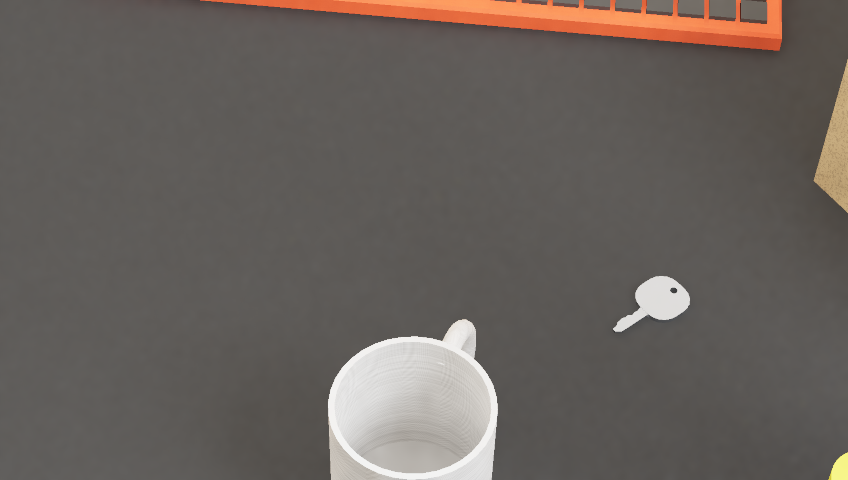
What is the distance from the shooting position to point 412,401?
0.94 meters

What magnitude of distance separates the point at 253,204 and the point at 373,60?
0.13 meters

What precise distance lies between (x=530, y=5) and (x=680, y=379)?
0.27 meters

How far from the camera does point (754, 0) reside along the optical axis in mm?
1153

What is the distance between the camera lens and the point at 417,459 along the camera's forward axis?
0.96m

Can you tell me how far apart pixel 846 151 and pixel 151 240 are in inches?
15.30

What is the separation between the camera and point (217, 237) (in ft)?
3.45

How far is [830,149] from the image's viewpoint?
41.55 inches

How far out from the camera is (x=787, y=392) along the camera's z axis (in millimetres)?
993

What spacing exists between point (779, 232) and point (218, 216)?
316 mm

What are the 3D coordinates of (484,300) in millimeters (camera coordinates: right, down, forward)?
(33, 33, 1027)

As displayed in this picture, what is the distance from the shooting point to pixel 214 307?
3.349 feet

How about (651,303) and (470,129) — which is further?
(470,129)

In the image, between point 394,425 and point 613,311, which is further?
point 613,311

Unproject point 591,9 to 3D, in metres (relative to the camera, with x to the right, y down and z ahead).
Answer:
(0.102, -0.140, 1.146)

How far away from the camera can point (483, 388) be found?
88.8cm

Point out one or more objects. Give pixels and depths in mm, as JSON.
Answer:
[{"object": "key", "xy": [657, 303], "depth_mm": 1024}]

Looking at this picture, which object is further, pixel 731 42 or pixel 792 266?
pixel 731 42
